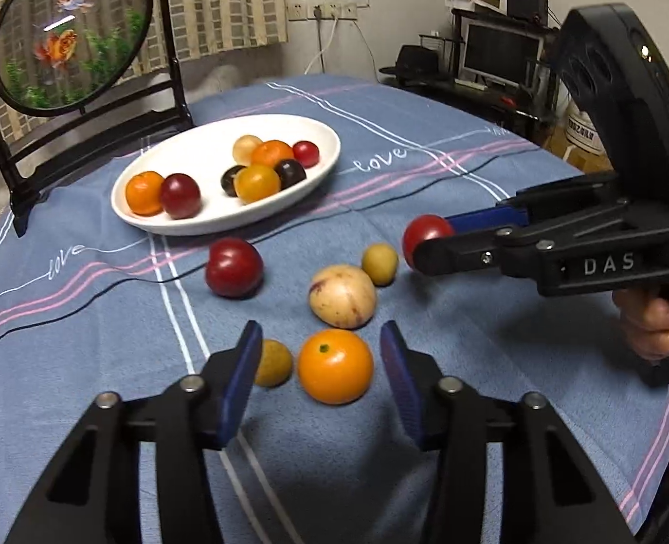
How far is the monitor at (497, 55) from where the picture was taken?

39.5in

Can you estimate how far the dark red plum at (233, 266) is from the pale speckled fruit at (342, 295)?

2.7in

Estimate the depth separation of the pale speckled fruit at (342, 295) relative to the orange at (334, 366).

1.5in

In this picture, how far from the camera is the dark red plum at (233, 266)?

7.0in

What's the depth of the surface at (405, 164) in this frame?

12.1in

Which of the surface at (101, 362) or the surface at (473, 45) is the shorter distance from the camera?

the surface at (101, 362)

